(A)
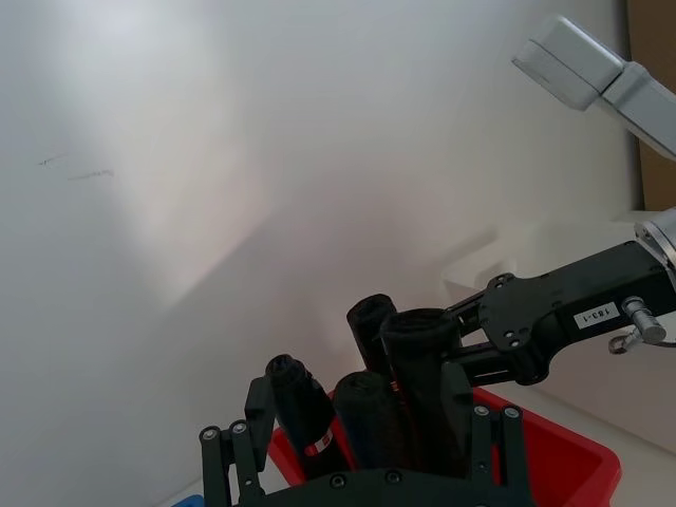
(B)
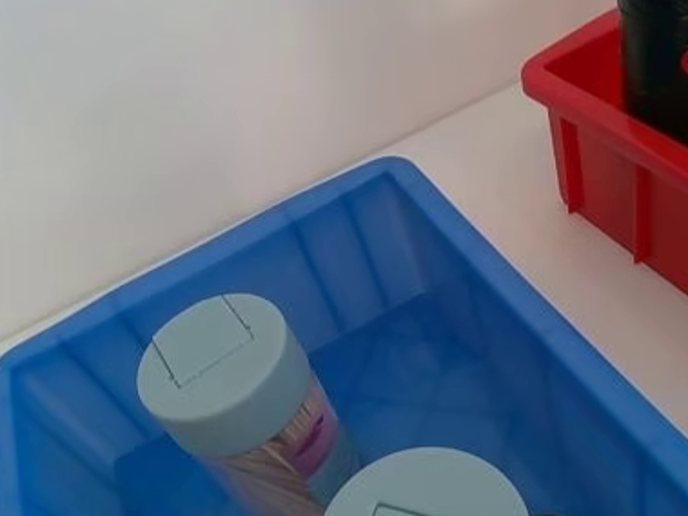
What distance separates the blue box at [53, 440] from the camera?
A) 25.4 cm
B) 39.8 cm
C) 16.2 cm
A) 25.4 cm
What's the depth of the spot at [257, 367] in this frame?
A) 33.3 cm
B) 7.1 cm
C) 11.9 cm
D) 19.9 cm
D) 19.9 cm
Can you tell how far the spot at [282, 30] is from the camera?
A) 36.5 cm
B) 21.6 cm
A) 36.5 cm
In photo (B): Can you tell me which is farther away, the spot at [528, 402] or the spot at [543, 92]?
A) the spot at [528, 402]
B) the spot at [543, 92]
B) the spot at [543, 92]
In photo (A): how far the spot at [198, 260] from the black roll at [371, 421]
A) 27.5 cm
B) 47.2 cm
A) 27.5 cm
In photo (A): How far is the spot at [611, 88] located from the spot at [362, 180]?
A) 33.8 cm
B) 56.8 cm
A) 33.8 cm
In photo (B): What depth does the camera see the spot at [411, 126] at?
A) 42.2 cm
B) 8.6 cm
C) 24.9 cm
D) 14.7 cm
A) 42.2 cm
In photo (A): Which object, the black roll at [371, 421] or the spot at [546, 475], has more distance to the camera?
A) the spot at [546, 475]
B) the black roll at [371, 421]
A) the spot at [546, 475]
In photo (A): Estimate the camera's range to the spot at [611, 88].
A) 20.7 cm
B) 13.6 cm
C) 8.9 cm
A) 20.7 cm
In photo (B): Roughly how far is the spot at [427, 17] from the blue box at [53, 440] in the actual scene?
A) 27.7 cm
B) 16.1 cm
A) 27.7 cm
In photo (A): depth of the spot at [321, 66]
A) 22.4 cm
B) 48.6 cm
B) 48.6 cm
